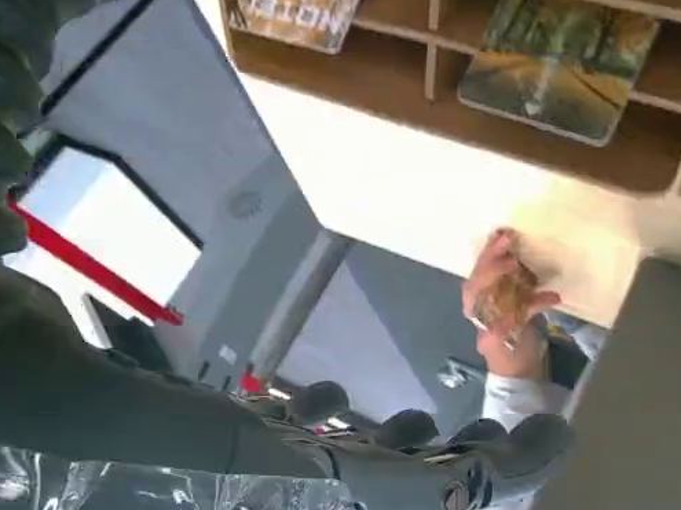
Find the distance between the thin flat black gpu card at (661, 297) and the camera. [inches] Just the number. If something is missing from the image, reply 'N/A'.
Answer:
N/A
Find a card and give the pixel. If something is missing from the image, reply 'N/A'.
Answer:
(555, 62)
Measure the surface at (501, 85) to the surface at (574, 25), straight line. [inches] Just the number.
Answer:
1.2
